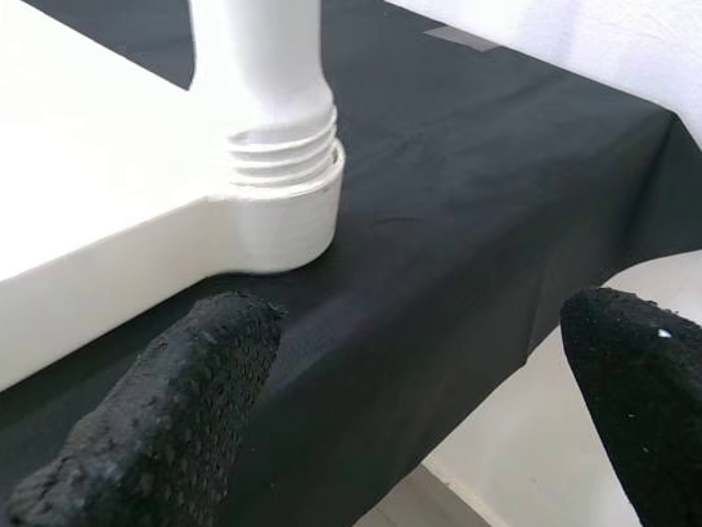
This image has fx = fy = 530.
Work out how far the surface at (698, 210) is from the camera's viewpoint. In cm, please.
36.2
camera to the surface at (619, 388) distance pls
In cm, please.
7.9
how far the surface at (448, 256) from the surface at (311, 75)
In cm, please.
9.5
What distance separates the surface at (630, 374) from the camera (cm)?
7.6
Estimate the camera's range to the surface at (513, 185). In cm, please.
26.8
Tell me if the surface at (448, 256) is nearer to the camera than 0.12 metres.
no
